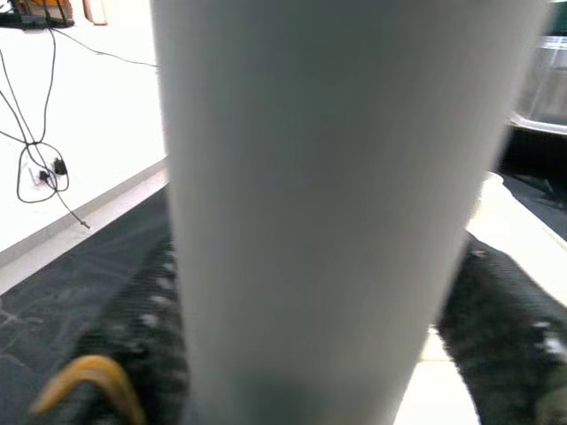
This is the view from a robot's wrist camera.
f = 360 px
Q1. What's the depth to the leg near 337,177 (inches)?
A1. 1.9 in from the camera.

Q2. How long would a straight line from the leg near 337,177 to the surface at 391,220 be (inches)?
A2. I'd say 0.4 in.

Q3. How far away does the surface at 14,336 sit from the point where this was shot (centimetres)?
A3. The surface at 14,336 sits about 31.8 cm away.

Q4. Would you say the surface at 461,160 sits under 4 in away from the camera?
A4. Yes.

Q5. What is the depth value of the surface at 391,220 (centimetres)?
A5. Depth: 5.2 cm.

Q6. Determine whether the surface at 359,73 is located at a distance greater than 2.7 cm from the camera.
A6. Yes.

